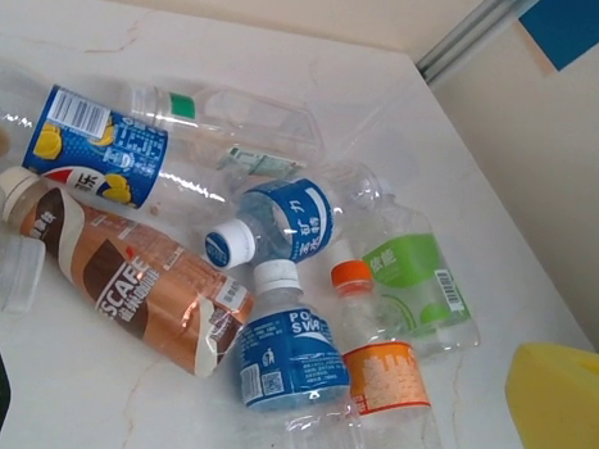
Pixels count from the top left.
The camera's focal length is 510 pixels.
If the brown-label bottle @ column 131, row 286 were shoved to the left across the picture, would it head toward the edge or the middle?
The edge.
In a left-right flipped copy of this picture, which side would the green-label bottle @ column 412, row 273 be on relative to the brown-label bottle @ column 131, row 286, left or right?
Left.
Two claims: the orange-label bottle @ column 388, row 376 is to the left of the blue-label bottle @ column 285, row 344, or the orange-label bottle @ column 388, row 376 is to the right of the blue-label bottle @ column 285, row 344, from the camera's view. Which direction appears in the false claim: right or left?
Left.
